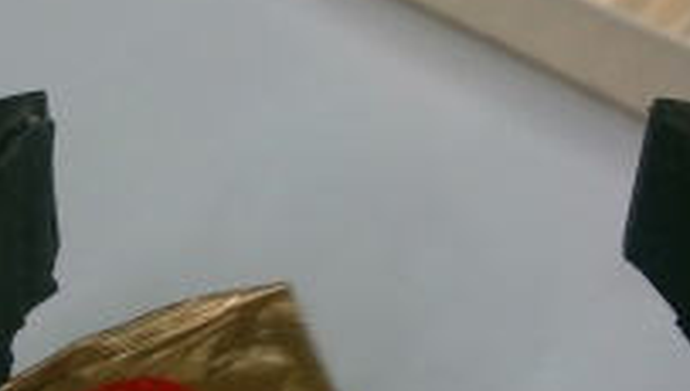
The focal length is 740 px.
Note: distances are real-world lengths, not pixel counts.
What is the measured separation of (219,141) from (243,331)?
0.329 feet

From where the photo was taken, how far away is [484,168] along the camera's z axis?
309mm

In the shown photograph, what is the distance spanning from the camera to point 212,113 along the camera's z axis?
31.2 cm

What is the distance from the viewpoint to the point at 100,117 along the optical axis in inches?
11.96

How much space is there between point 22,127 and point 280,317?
157mm

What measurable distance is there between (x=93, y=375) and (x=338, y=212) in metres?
0.112

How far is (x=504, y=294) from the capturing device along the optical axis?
0.893 feet

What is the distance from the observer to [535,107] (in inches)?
13.24

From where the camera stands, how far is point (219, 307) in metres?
0.233

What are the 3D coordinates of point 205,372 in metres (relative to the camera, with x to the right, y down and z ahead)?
(-0.041, 0.051, 0.217)

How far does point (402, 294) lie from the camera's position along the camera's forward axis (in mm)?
267

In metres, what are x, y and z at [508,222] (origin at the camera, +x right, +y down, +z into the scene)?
(0.062, 0.010, 0.293)

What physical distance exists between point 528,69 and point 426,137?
0.071 m

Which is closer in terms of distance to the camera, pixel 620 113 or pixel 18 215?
pixel 18 215

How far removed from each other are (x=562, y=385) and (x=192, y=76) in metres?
0.194

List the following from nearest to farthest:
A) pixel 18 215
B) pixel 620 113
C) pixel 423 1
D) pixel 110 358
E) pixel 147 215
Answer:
pixel 18 215, pixel 110 358, pixel 147 215, pixel 620 113, pixel 423 1

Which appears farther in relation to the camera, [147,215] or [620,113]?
[620,113]

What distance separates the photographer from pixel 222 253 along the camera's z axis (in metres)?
0.269

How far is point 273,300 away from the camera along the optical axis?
23.8 cm

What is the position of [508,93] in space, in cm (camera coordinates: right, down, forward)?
(7.3, -4.7, 34.0)

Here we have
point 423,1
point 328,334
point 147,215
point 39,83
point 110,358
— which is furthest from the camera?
point 423,1

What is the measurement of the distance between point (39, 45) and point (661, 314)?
28.0cm
